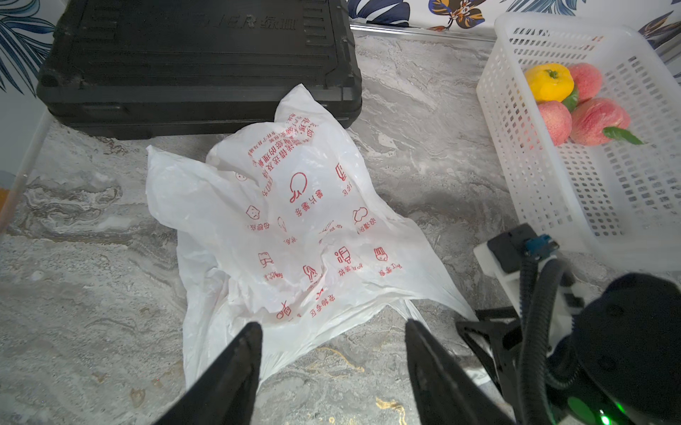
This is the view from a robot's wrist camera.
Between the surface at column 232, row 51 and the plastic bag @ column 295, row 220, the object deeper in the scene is the surface at column 232, row 51.
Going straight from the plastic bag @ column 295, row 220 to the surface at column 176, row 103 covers 19.4 centimetres.
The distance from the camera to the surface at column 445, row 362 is 7.0 centimetres.
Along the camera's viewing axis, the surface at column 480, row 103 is 42.2 centimetres out.
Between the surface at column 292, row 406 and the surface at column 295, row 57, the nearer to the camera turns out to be the surface at column 292, row 406.
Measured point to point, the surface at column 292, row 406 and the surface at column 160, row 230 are 24.3 centimetres apart.
